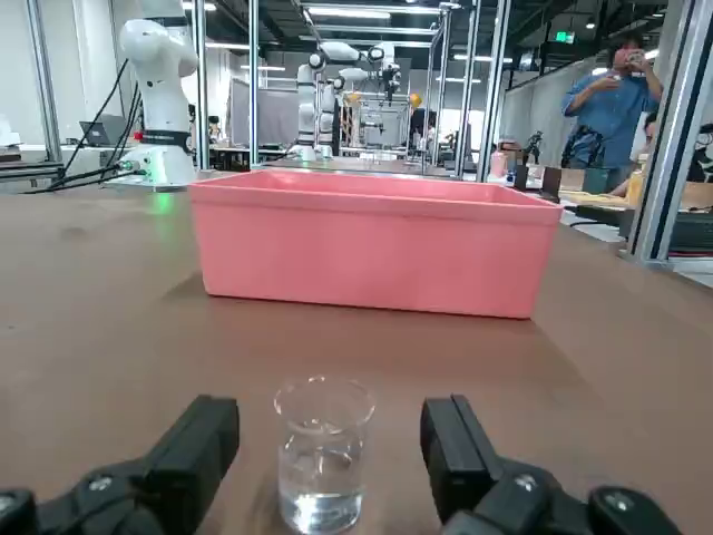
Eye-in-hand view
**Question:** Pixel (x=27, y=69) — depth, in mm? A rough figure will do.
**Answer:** Approximately 4067 mm

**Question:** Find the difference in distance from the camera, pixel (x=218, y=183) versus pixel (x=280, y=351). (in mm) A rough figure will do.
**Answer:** Approximately 129 mm

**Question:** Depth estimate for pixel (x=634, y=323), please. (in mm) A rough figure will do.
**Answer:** Approximately 392 mm

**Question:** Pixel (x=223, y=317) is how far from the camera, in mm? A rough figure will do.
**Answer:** Approximately 354 mm

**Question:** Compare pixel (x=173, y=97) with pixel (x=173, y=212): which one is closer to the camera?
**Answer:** Pixel (x=173, y=212)

